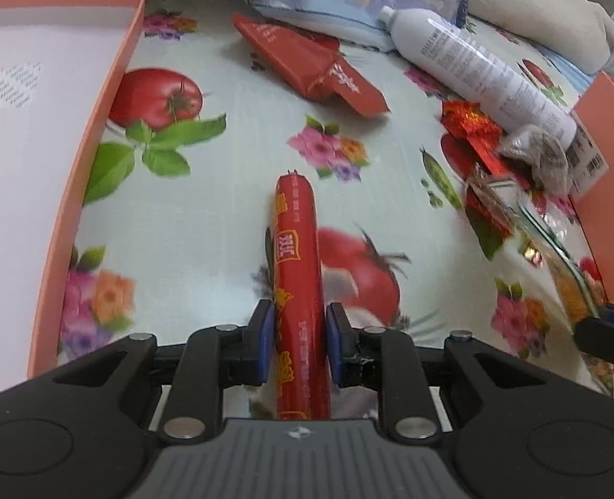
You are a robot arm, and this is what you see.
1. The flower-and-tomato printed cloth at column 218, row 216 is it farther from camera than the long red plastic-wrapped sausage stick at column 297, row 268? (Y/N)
Y
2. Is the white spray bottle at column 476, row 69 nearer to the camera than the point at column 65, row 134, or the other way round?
the point at column 65, row 134
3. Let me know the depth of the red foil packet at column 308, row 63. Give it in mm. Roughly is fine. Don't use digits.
two hundred seventy millimetres
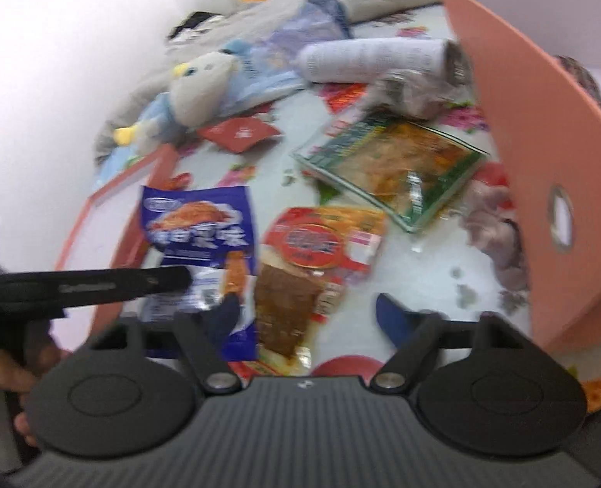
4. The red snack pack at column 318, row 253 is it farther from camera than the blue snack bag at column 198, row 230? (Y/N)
N
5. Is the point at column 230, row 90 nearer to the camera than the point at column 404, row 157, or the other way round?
the point at column 404, row 157
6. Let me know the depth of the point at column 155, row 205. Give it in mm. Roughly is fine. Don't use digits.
two hundred forty-three millimetres
